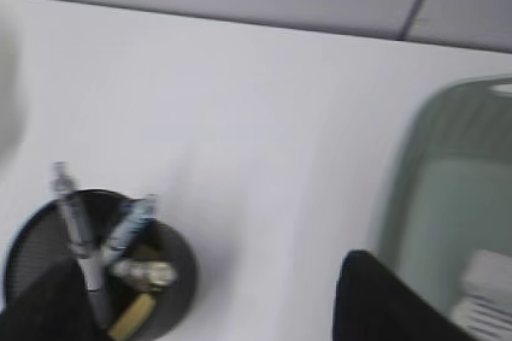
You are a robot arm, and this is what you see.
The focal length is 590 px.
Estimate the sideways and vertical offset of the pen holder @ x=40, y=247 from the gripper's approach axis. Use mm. left: 87 millimetres, down: 88 millimetres
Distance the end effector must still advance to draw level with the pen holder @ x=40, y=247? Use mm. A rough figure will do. approx. 169 millimetres
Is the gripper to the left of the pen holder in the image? no
